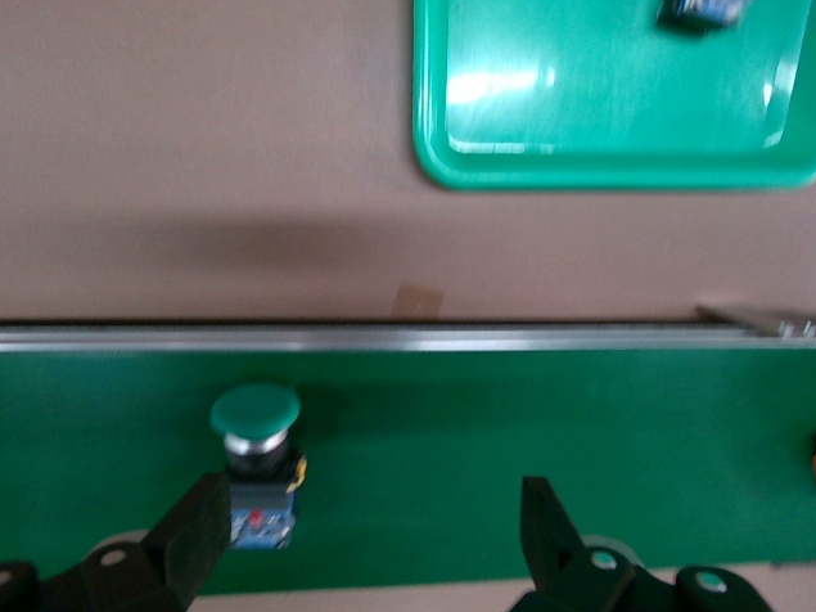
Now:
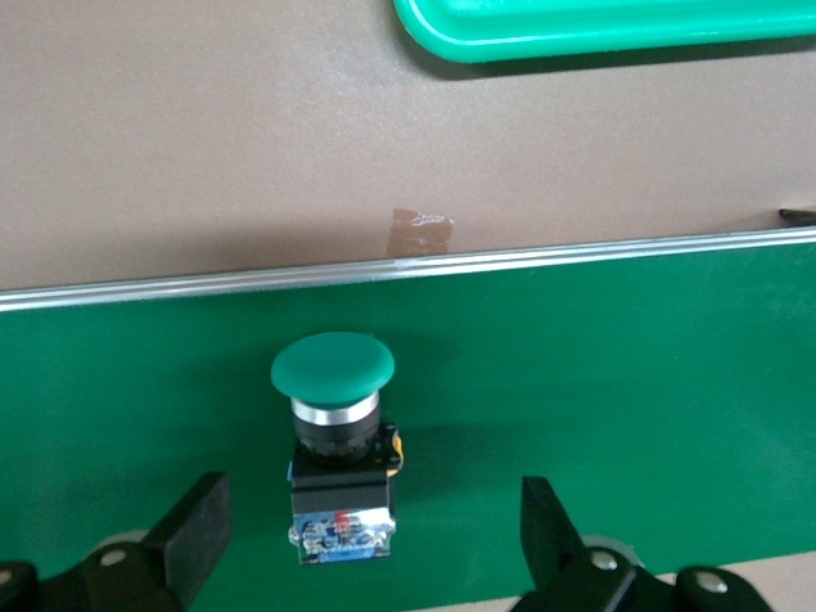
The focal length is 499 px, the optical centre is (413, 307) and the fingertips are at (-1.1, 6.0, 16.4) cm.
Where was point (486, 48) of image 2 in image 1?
[480, 178]
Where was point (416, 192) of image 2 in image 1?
[417, 271]
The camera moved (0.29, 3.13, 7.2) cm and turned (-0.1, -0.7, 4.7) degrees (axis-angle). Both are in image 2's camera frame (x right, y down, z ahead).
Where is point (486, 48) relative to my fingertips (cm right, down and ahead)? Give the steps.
Match in image 1: (480, 178)
Lens distortion: small
Corrected for the turn = (480, 178) rotated by (0.1, 0.7, -4.7) degrees = (475, 172)
Shift in y = 172 − 48 = 124 px
Pixels from centre = 172 − 307 = -135 px
Depth = (focal length × move down − pixels from centre × move ahead) ÷ shift = (499 × 3.13 − (-135) × 7.2) ÷ 124 = (1561.87 − (-972)) ÷ 124 = 2533.87 ÷ 124 = 20.4 cm
Right of the camera = (x − centre x) × depth ÷ focal length = (486 − 413) × 20.4 ÷ 499 = 3.0 cm
Down from the camera = (y − centre y) × depth ÷ focal length = (48 − 307) × 20.4 ÷ 499 = -10.6 cm
Offset = (right, down, depth) − fingertips = (3.0, -10.6, 20.4) − (-1.1, 6.0, 16.4) = (4.1, -16.6, 4.0) cm
Between the fingers? no
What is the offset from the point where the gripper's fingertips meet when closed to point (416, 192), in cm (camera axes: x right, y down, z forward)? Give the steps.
Match in image 1: (417, 271)
Lens distortion: small
Corrected for the turn = (417, 271) rotated by (0.1, 0.7, -4.7) degrees = (420, 270)
Shift in y = 270 − 192 = 78 px
Pixels from centre = 270 − 307 = -37 px
Depth = (focal length × move down − pixels from centre × move ahead) ÷ shift = (499 × 3.13 − (-37) × 7.2) ÷ 78 = (1561.87 − (-266.4)) ÷ 78 = 1828.27 ÷ 78 = 23.4 cm
Right of the camera = (x − centre x) × depth ÷ focal length = (416 − 413) × 23.4 ÷ 499 = 0.1 cm
Down from the camera = (y − centre y) × depth ÷ focal length = (192 − 307) × 23.4 ÷ 499 = -5.4 cm
Offset = (right, down, depth) − fingertips = (0.1, -5.4, 23.4) − (-1.1, 6.0, 16.4) = (1.2, -11.4, 7.0) cm
Between the fingers? no
